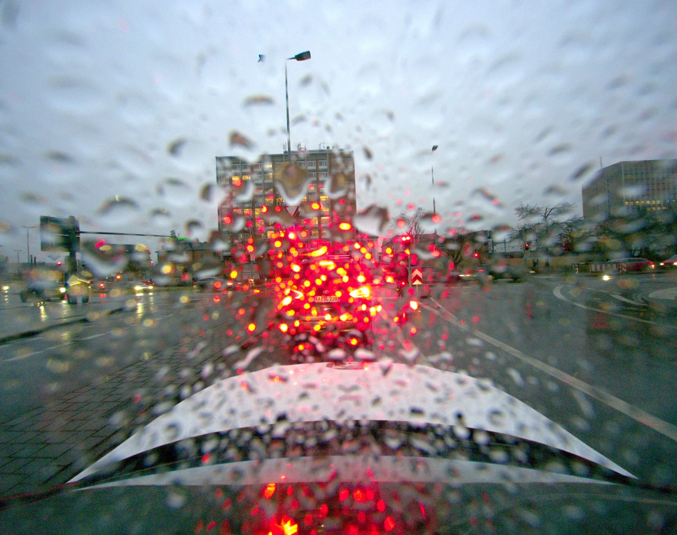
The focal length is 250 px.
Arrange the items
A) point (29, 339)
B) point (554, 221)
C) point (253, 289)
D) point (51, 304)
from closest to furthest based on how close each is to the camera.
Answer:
point (29, 339), point (51, 304), point (253, 289), point (554, 221)

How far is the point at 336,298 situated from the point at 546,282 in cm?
1673

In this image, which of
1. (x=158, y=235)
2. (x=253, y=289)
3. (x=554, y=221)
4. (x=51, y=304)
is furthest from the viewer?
(x=554, y=221)

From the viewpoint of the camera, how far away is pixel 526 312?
7.89 metres

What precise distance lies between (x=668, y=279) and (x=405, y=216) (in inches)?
585

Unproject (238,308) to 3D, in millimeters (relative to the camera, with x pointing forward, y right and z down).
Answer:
(27992, -11539, 4581)

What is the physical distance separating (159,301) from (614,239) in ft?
319

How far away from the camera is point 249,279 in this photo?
94.4 ft

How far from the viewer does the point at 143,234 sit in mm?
22707

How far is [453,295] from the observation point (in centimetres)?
1193

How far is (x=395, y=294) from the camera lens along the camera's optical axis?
1263 centimetres

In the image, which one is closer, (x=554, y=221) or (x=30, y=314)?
(x=30, y=314)

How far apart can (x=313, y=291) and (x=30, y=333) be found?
9.24 metres

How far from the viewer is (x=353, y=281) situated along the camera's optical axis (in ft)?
15.9

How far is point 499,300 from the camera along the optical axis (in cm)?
1012

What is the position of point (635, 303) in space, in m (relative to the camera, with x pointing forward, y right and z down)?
(8.80, 10.17, 1.29)

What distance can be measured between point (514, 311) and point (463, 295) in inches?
150

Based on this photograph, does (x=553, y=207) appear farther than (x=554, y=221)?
Yes

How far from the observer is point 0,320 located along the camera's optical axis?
11.3m

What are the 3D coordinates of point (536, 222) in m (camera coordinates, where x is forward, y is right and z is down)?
(44.92, 34.21, -7.57)

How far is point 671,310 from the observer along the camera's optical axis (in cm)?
762

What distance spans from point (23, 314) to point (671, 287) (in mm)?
30278

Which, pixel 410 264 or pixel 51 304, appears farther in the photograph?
pixel 51 304
